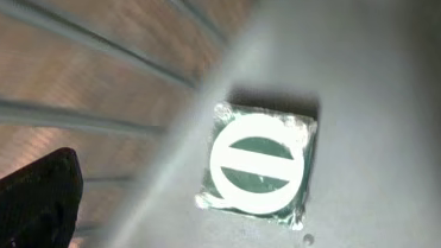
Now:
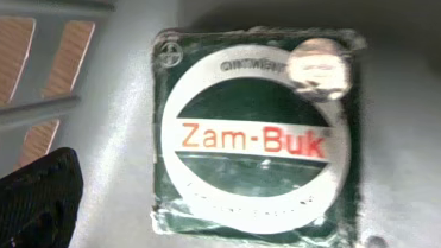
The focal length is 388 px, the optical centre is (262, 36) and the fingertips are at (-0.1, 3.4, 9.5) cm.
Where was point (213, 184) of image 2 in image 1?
[234, 184]
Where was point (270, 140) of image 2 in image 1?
[269, 160]
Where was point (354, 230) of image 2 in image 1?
[300, 215]
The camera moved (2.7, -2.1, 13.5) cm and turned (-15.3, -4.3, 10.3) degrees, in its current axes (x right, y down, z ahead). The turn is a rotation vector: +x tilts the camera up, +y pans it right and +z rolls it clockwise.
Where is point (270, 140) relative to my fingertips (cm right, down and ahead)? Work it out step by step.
Match in image 1: (269, 160)
Lens distortion: small
Without the rotation = (269, 160) rotated by (15.3, 4.3, -10.3) degrees = (309, 48)
Parallax in y = 48 - 140 = -92 px
Pixels from centre = 48 - 36 = 12 px
Depth = (focal length · move down - pixels from centre · move ahead) / parallax = (388 · (-2.1) - 12 · 13.5) / (-92) = (-814.8 - 162) / (-92) = -976.8 / (-92) = 10.6 cm
Right of the camera = (x - centre x) · depth / focal length = (270 - 262) · 10.6 / 388 = 0.2 cm
Down from the camera = (y - centre y) · depth / focal length = (140 - 36) · 10.6 / 388 = 2.8 cm
From the fingertips = (right, down, depth) - fingertips = (0.2, 2.8, 10.6) - (-0.1, 3.4, 9.5) = (0.3, -0.6, 1.1) cm
Between the fingers? maybe
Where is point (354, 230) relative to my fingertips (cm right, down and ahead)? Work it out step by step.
Match in image 1: (300, 215)
Lens distortion: small
Without the rotation = (300, 215) rotated by (15.3, 4.3, -10.3) degrees = (346, 91)
Parallax in y = 91 - 230 = -139 px
Pixels from centre = 91 - 36 = 55 px
Depth = (focal length · move down - pixels from centre · move ahead) / parallax = (388 · (-2.1) - 55 · 13.5) / (-139) = (-814.8 - 742.5) / (-139) = -1557.3 / (-139) = 11.2 cm
Right of the camera = (x - centre x) · depth / focal length = (354 - 262) · 11.2 / 388 = 2.7 cm
Down from the camera = (y - centre y) · depth / focal length = (230 - 36) · 11.2 / 388 = 5.6 cm
From the fingertips = (right, down, depth) - fingertips = (2.7, 5.6, 11.2) - (-0.1, 3.4, 9.5) = (2.8, 2.2, 1.7) cm
Between the fingers? no
